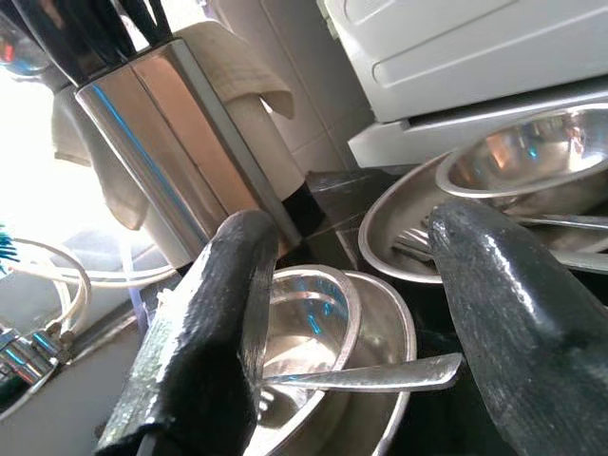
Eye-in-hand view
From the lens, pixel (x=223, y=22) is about 58.3 centimeters away.
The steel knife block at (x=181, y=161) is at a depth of 34.0 centimeters.
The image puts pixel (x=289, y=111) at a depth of 50.3 centimeters.
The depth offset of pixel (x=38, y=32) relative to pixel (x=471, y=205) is 20.0 centimeters.
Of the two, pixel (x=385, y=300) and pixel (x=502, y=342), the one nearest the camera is pixel (x=502, y=342).
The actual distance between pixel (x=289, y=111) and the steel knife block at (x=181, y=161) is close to 20.9 centimeters.
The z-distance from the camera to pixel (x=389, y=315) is 18.6 centimeters.
